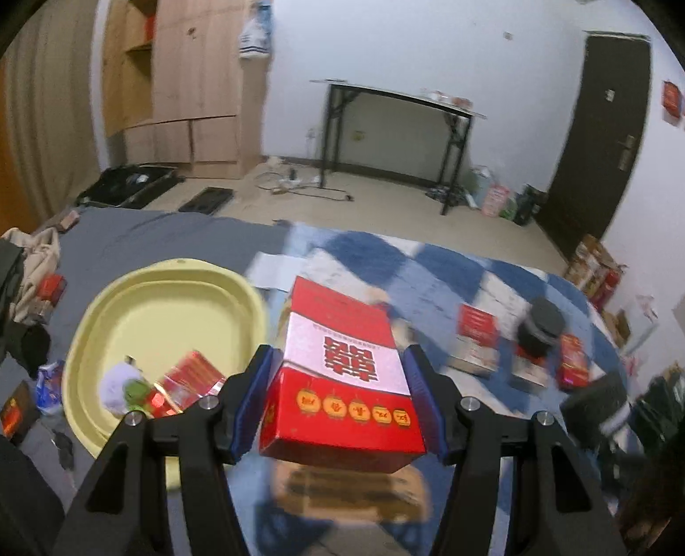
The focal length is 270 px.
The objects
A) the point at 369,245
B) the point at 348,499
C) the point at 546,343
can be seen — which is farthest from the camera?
the point at 369,245

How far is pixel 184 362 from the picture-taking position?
0.24 m

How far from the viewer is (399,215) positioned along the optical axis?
161.1cm

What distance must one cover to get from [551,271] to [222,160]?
2.40 metres

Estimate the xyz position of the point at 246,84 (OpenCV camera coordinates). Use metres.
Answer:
(-0.611, -1.249, 1.336)

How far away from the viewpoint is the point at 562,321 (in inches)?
10.57

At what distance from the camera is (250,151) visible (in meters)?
1.76

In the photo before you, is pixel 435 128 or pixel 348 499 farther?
pixel 435 128

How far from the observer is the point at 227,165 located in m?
1.64

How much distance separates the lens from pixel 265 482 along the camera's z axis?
0.612 feet

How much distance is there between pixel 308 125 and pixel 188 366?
6.641ft

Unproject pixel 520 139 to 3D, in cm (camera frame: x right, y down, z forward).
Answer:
(144.6, -111.8, 162.5)

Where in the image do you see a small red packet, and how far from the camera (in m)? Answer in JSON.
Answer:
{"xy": [189, 382], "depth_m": 0.230}

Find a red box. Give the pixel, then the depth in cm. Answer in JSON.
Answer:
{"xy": [341, 366], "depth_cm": 9.7}

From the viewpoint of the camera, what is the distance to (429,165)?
1948 mm

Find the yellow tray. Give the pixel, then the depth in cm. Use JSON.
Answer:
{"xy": [120, 309], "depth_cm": 27.9}

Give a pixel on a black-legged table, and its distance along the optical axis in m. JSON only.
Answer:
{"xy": [408, 97], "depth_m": 1.276}

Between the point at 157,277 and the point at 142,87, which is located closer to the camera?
the point at 157,277

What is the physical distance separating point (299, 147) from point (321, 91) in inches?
19.55

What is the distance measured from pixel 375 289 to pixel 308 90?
1.90m

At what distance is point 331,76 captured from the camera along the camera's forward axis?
1.55 meters
